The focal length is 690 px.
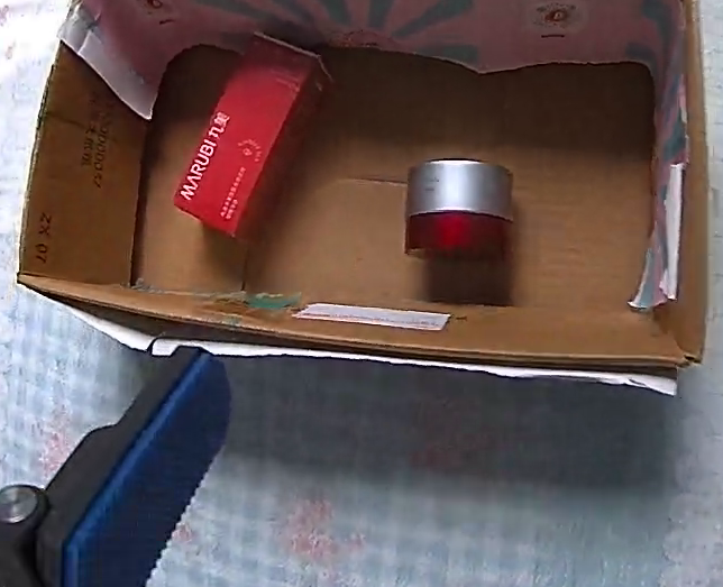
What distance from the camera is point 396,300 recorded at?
1.196 feet

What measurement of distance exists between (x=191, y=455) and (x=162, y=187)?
1.059 ft

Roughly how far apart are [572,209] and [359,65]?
5.69 inches

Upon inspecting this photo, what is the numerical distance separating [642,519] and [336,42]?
1.008 ft

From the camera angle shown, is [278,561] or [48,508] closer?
[48,508]

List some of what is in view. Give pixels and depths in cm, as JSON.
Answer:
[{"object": "red carton", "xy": [253, 150], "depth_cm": 35.0}, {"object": "cardboard box", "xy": [79, 179], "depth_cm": 35.1}]

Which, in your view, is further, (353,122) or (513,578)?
(353,122)

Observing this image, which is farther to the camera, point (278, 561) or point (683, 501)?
point (278, 561)

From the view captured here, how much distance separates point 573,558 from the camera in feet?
1.093

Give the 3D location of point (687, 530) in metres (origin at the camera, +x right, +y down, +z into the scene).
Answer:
(0.160, 0.131, 0.318)

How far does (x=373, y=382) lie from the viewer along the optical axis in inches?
14.49

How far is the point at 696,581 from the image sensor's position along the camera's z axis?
313 millimetres

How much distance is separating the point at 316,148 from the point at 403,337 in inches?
6.05

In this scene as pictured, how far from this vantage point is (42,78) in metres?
0.446

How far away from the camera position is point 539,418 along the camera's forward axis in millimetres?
343

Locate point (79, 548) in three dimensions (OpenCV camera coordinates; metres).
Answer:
(-0.037, 0.033, 0.079)

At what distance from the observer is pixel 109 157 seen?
37.1cm

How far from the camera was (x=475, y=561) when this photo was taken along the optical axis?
1.137ft
